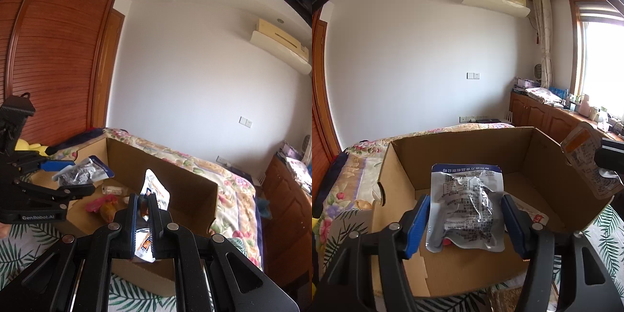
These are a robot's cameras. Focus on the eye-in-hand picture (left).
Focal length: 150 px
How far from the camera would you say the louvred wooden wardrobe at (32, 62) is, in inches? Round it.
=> It's 18 inches away.
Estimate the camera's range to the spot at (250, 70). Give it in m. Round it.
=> I'd estimate 1.27 meters.
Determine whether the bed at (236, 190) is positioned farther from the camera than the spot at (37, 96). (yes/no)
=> Yes.
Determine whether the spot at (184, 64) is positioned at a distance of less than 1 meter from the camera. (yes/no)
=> No.
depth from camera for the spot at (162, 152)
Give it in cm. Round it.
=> The camera is 119 centimeters from the spot at (162, 152).
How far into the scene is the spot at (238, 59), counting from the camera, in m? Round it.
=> Roughly 1.27 meters.
